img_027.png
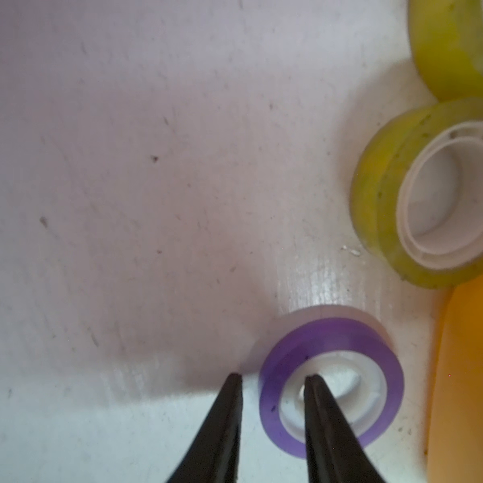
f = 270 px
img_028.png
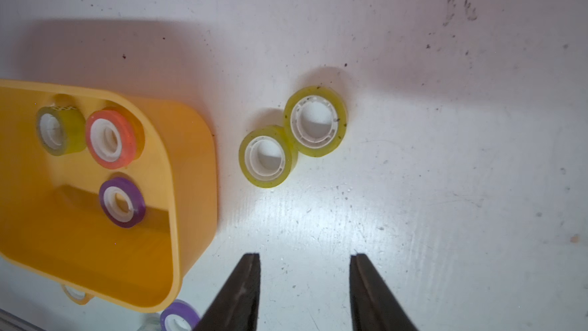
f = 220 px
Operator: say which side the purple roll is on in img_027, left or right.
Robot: right
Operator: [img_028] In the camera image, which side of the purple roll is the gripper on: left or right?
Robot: right
